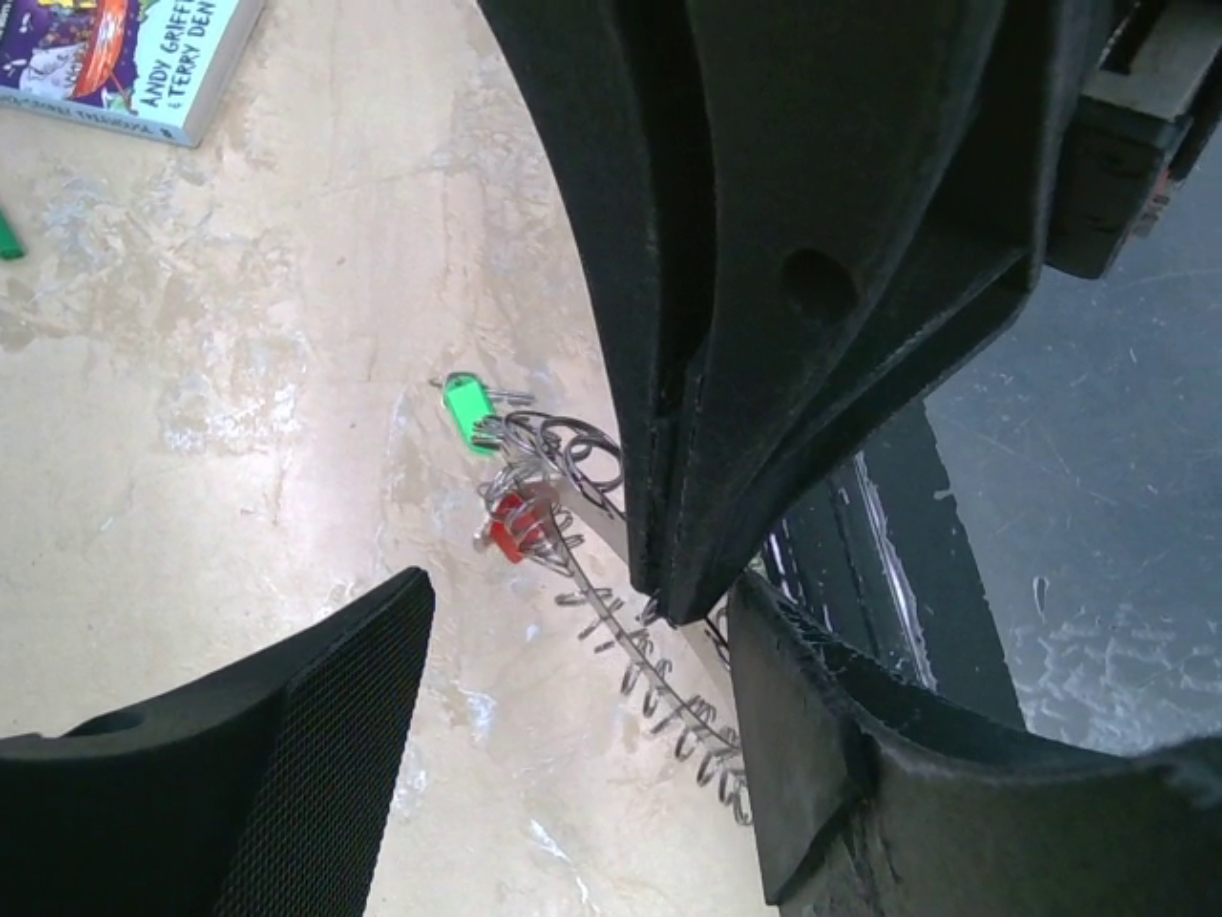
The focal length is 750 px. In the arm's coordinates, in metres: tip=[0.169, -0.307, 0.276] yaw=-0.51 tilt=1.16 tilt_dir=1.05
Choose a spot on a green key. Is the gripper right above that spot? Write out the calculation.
Green key: pixel (468, 402)
Going straight down, the gripper lands at: (588, 671)
Error right in the image ≈ -0.069 m
Error up in the image ≈ 0.148 m
Image right, in the arm's axes = (cos(yaw), sin(yaw)) = (cos(-0.51), sin(-0.51)) = (0.873, -0.488)
Image up, in the arm's axes = (-sin(yaw), cos(yaw)) = (0.488, 0.873)
Move = error right * image right + error up * image up = -0.069 * (0.873, -0.488) + 0.148 * (0.488, 0.873) = (0.012, 0.163) m
New position = tip + move = (0.169, -0.307) + (0.012, 0.163) = (0.181, -0.144) m
Distance to move = sqrt(0.012^2 + 0.163^2) = 0.163 m
Lined up (within 0.02 m)? 0.163 >= 0.02, so no
